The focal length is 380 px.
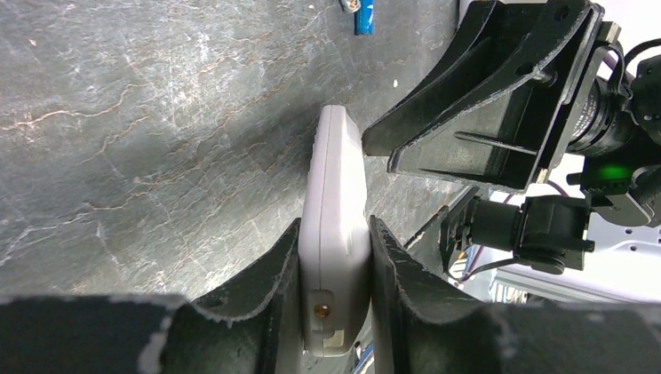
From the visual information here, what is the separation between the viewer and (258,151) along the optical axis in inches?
7.22

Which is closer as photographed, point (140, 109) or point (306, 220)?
point (306, 220)

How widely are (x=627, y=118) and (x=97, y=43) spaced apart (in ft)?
0.981

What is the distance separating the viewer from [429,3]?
1.044ft

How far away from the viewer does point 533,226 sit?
451 millimetres

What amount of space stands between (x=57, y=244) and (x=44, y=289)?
0.54 inches

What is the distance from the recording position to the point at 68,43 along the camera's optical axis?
0.369ft

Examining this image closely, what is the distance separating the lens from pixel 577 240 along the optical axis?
417 mm

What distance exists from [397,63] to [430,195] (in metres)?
0.161

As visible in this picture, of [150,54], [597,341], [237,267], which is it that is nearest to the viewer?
[597,341]

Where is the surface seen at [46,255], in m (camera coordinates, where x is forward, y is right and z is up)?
(0.118, -0.086, -0.021)

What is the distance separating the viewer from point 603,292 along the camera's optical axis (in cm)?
71.5

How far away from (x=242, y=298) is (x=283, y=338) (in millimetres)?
11

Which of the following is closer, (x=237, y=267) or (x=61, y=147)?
(x=61, y=147)

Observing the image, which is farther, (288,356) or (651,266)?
(651,266)

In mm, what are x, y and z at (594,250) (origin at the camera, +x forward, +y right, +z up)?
(409, 291, -70)

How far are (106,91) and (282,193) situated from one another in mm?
99

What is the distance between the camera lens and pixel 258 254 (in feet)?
0.644

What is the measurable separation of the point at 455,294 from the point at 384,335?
0.022 meters

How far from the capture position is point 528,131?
201 mm

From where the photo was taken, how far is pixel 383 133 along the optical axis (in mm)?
207

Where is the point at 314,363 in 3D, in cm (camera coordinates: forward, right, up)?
(25.8, -1.1, -11.8)

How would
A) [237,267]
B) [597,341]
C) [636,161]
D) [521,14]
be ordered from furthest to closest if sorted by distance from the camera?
[636,161], [521,14], [237,267], [597,341]
